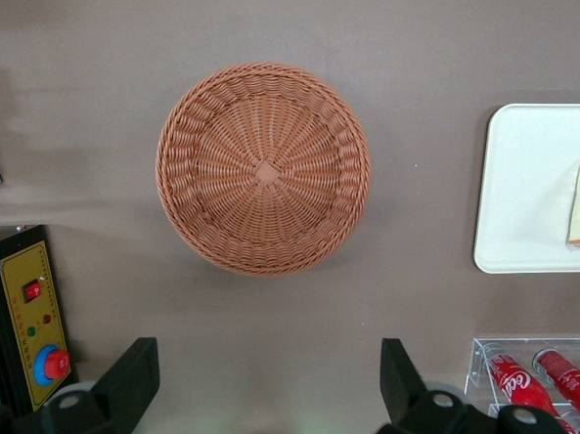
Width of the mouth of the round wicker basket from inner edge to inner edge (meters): 0.27 metres
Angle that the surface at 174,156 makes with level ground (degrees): 56 deg
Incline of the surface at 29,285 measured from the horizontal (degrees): 89 deg
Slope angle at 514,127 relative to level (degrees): 1 deg
